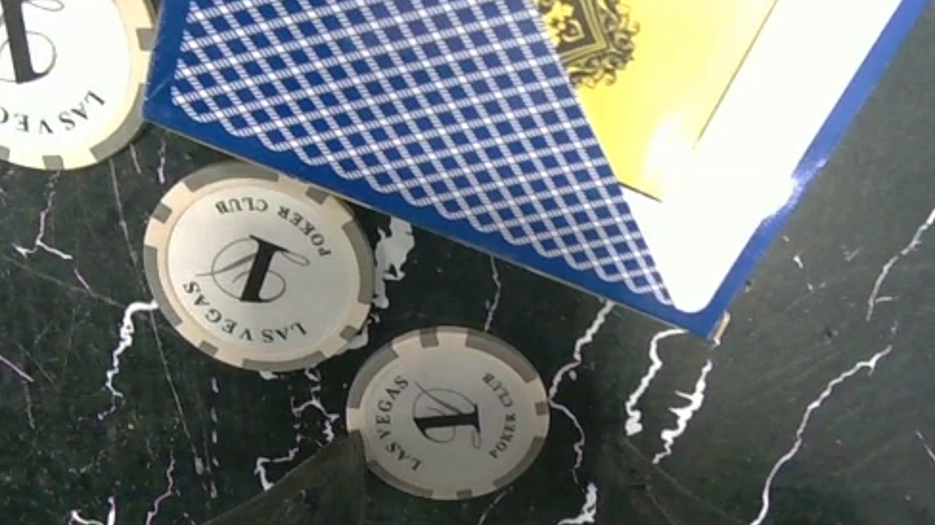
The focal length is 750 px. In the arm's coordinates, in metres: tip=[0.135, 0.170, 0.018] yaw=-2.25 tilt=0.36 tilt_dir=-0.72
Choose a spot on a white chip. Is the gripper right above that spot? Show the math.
White chip: pixel (449, 414)
Spot straight below the gripper: (478, 440)
Offset right in the image ~ -0.005 m
Offset up in the image ~ 0.006 m
Image right, in the arm's axes = (cos(yaw), sin(yaw)) = (cos(-2.25), sin(-2.25)) = (-0.628, -0.778)
Image up, in the arm's axes = (-sin(yaw), cos(yaw)) = (0.778, -0.628)
Move = offset right * image right + offset up * image up = -0.005 * (-0.628, -0.778) + 0.006 * (0.778, -0.628) = (0.008, 0.000) m
New position = tip + move = (0.135, 0.170) + (0.008, 0.000) = (0.143, 0.170) m
Distance to move = sqrt(0.008**2 + 0.000**2) = 0.008 m
Lined up (within 0.02 m)? 0.008 < 0.02, so yes
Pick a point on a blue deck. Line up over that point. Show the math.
Blue deck: pixel (504, 64)
Spot straight below the gripper: (478, 440)
Offset right in the image ~ 0.004 m
Offset up in the image ~ 0.075 m
Image right, in the arm's axes = (cos(yaw), sin(yaw)) = (cos(-2.25), sin(-2.25)) = (-0.628, -0.778)
Image up, in the arm's axes = (-sin(yaw), cos(yaw)) = (0.778, -0.628)
Move = offset right * image right + offset up * image up = 0.004 * (-0.628, -0.778) + 0.075 * (0.778, -0.628) = (0.056, -0.050) m
New position = tip + move = (0.135, 0.170) + (0.056, -0.050) = (0.191, 0.120) m
Distance to move = sqrt(0.056**2 + (-0.050)**2) = 0.075 m
Already lined up (within 0.02 m)? 0.075 >= 0.02, so no
